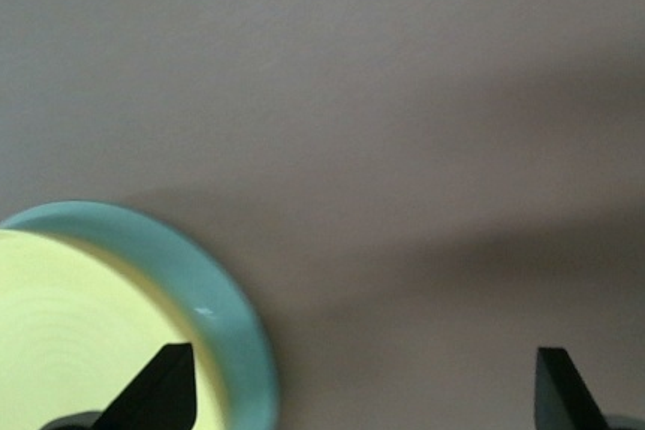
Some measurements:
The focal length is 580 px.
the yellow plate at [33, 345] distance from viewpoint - 26.5cm
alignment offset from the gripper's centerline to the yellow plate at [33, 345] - 16.3cm to the left, then 4.2cm down
